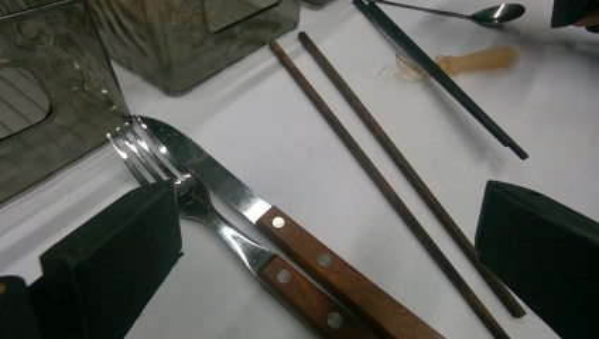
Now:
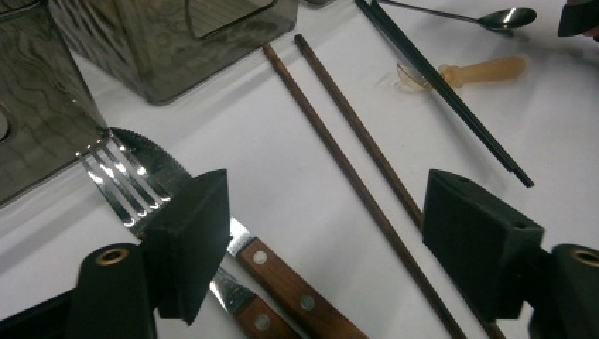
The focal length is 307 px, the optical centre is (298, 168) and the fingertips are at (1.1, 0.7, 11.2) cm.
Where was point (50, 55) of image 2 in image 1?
[84, 46]
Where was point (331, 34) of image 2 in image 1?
[332, 31]
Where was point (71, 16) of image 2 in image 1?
[96, 16]
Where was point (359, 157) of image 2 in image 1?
[364, 137]
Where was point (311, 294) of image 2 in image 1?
[327, 253]
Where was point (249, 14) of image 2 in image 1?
[257, 12]
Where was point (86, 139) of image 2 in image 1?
[111, 126]
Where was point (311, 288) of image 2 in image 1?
[327, 248]
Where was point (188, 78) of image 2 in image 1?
[202, 71]
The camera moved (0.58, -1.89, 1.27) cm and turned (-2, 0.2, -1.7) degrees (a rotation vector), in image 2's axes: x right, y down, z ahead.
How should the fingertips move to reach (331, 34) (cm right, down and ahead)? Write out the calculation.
Same point in image 1: (332, 31)
Lens distortion: small
With the camera's turn undone = (332, 31) rotated by (2, -0.2, 1.7) degrees = (336, 19)
Parallax in y = 19 - 34 = -15 px
Pixels from centre = 19 - 168 = -149 px
Depth = (focal length · move down - pixels from centre · move ahead) / parallax = (307 · (-1.89) - (-149) · 1.27) / (-15) = (-580.23 - (-189.23)) / (-15) = -391 / (-15) = 26.1 cm
Right of the camera = (x - centre x) · depth / focal length = (331 - 298) · 26.1 / 307 = 2.8 cm
Down from the camera = (y - centre y) · depth / focal length = (34 - 168) · 26.1 / 307 = -11.4 cm
Offset = (right, down, depth) - fingertips = (2.8, -11.4, 26.1) - (1.1, 0.7, 11.2) = (1.7, -12.1, 14.9) cm
If I closed now, would that point be between the fingertips? no
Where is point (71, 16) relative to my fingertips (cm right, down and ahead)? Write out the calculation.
Same point in image 1: (96, 16)
Lens distortion: small
With the camera's turn undone = (96, 16) rotated by (2, -0.2, 1.7) degrees = (96, -4)
Parallax in x = 96 - 71 = 25 px
Pixels from centre = 96 - 298 = -202 px
Depth = (focal length · move right - pixels from centre · move ahead) / parallax = (307 · 0.58 - (-202) · 1.27) / 25 = (178.06 - (-256.54)) / 25 = 434.6 / 25 = 17.4 cm
Right of the camera ≈ -13.0 cm
Down from the camera ≈ -8.8 cm
Offset = (right, down, depth) - fingertips = (-13.0, -8.8, 17.4) - (1.1, 0.7, 11.2) = (-14.1, -9.5, 6.2) cm
If I closed now, would that point be between the fingertips? no
